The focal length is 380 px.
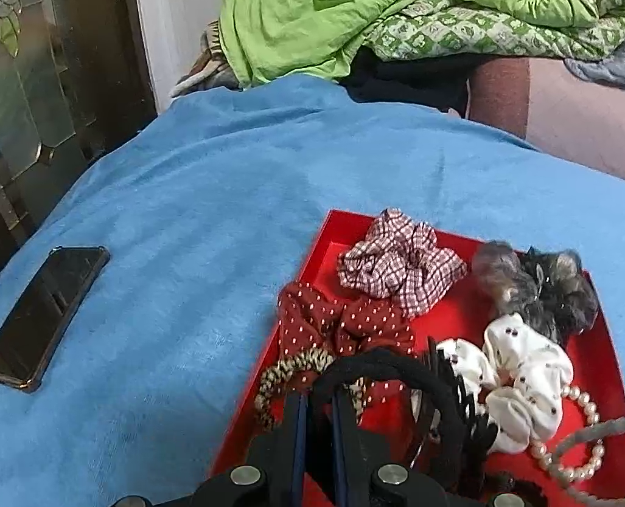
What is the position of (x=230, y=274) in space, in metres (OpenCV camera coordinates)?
(-0.067, 0.016, 0.299)

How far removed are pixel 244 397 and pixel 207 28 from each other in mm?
784

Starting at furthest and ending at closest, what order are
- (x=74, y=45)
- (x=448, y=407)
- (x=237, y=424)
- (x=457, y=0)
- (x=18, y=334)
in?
(x=74, y=45), (x=457, y=0), (x=18, y=334), (x=237, y=424), (x=448, y=407)

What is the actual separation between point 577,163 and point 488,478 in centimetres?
64.6

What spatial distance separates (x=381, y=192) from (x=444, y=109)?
0.37m

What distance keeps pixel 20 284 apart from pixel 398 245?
36.4 cm

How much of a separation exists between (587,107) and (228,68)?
0.69 meters

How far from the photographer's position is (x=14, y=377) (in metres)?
0.21

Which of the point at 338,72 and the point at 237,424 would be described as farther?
the point at 338,72

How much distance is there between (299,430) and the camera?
0.313 feet

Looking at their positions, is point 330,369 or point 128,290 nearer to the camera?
point 330,369

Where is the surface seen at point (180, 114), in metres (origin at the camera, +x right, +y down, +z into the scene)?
(-0.228, -0.248, 0.593)

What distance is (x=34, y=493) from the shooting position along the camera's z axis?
0.503ft

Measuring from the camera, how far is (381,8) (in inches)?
22.63

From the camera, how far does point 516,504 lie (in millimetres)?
57

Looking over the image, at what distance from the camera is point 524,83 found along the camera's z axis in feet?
1.78

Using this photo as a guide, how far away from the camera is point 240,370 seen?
0.23 meters

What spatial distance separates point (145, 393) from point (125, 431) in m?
0.03

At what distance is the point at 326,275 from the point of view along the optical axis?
288 mm

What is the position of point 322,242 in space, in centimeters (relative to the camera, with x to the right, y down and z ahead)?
(0.7, -0.9, 28.5)

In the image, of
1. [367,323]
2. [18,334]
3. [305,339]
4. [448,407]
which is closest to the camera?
[448,407]

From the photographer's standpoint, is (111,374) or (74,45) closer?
(111,374)

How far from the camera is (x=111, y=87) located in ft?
2.76
